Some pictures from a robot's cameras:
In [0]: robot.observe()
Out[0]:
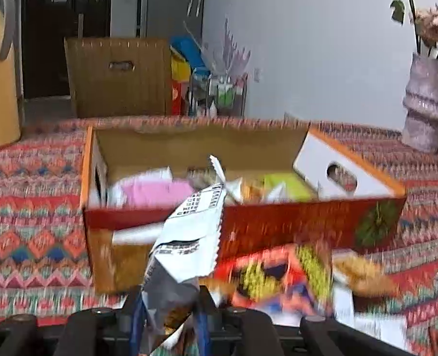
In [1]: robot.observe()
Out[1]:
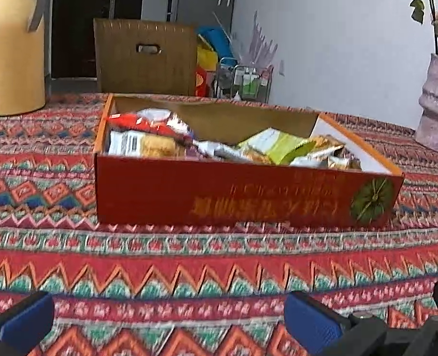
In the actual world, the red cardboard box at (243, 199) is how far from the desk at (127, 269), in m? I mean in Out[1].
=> 0.13 m
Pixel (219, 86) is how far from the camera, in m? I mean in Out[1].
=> 2.34 m
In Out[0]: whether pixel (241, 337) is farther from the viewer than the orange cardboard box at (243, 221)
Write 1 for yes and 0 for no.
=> 0
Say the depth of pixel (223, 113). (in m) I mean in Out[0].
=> 2.28 m
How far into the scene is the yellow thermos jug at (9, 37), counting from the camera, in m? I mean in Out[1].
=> 0.52 m
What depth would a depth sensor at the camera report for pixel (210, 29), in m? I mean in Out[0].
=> 2.83 m
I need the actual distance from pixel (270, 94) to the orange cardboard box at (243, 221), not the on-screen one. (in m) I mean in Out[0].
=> 1.75 m
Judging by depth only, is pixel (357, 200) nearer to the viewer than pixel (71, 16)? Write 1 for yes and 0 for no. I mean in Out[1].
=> 1
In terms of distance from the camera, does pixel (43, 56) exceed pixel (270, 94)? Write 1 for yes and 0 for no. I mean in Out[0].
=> 1
